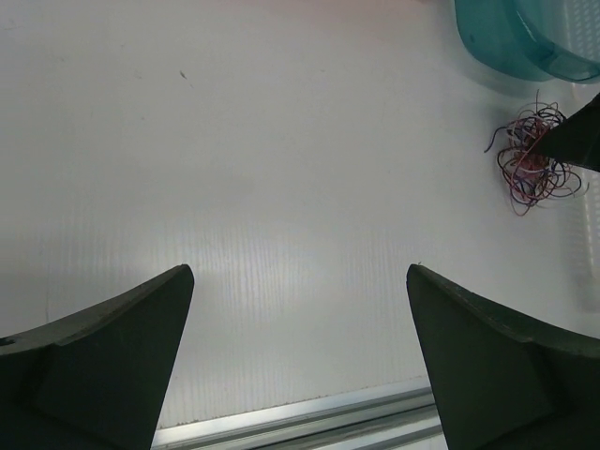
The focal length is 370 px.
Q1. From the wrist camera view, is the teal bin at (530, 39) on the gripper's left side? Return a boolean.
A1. False

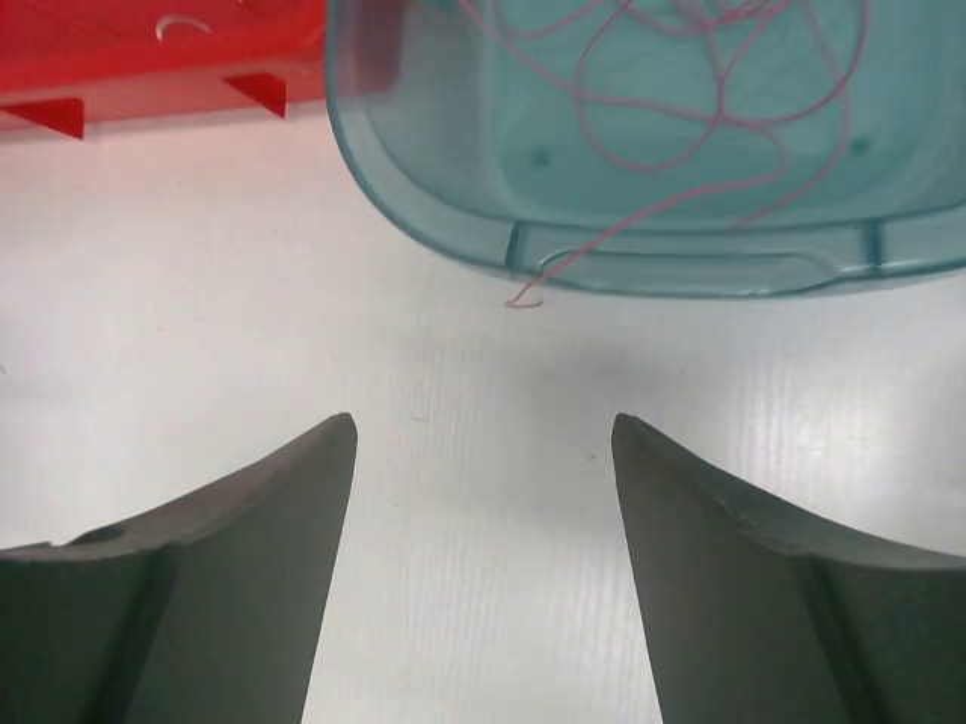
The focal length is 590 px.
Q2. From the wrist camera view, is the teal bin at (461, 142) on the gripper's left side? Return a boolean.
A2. True

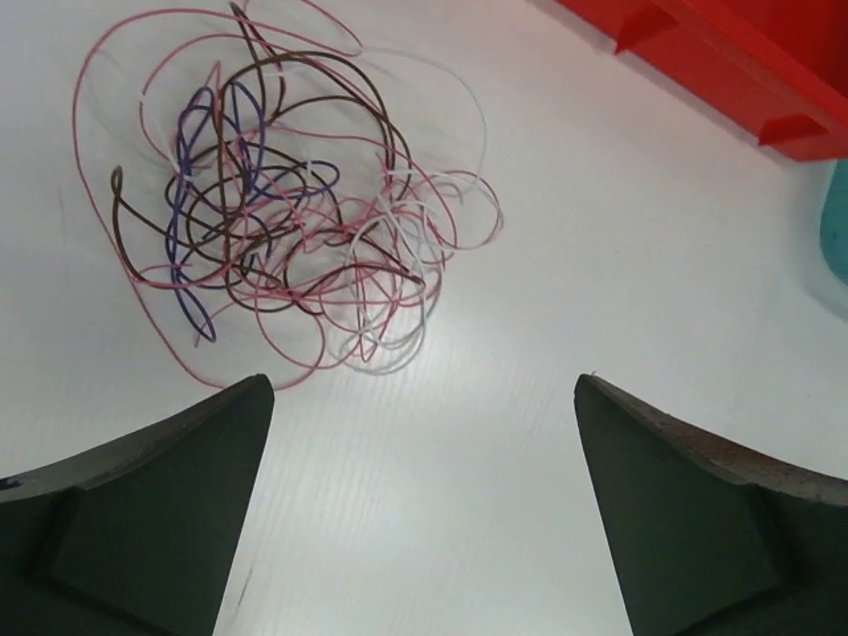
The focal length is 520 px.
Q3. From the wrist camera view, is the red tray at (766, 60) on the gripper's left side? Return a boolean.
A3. False

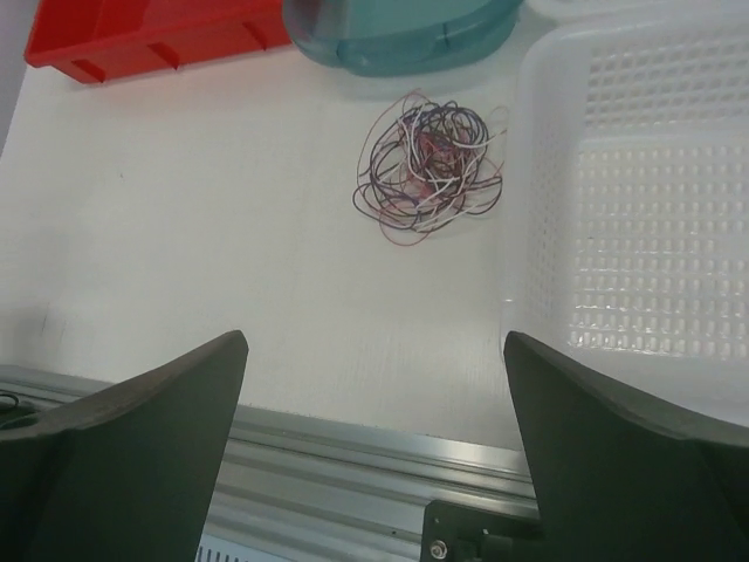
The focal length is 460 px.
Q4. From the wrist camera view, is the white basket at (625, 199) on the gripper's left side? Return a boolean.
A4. False

